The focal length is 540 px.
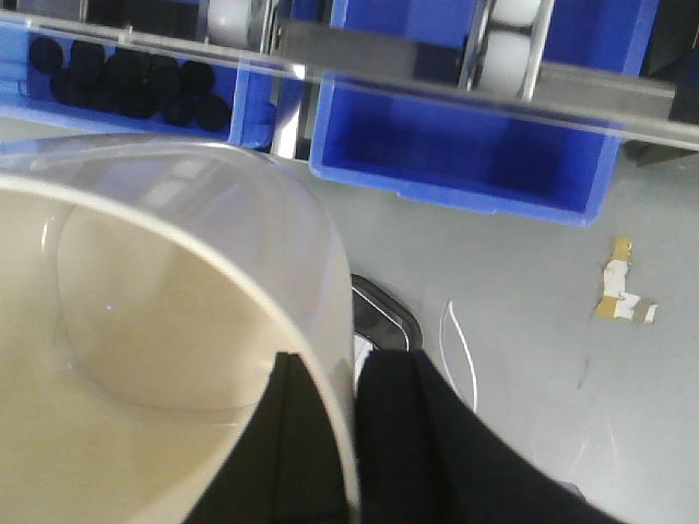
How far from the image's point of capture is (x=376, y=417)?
88 millimetres

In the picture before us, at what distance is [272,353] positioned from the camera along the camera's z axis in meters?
0.18

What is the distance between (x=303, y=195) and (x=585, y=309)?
0.94 meters

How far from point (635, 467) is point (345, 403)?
1.10m

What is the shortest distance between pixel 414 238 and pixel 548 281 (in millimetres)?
253

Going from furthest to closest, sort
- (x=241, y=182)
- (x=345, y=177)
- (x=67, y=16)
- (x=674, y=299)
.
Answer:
(x=674, y=299) → (x=345, y=177) → (x=67, y=16) → (x=241, y=182)

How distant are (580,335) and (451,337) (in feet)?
0.76

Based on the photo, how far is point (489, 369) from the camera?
1.00 meters

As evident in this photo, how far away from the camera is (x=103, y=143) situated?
0.13 meters

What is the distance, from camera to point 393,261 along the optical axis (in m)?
0.98

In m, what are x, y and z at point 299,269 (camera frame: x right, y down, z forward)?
(-0.010, 0.006, 0.112)

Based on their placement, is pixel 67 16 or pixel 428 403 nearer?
pixel 428 403

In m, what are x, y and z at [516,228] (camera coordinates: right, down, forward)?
(0.317, -0.025, 1.009)

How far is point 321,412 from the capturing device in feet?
0.29

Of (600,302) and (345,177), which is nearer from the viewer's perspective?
(345,177)

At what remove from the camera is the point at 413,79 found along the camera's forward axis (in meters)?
0.29

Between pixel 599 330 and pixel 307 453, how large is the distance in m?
1.02

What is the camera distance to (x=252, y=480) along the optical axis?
70mm

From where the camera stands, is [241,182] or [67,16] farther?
[67,16]

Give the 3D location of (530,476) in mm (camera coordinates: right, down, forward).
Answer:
(24, 30, 70)

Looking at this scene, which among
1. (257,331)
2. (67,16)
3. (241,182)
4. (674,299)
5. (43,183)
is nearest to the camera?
(43,183)

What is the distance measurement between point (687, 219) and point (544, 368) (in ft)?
1.18

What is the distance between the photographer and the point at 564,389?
99.0 centimetres
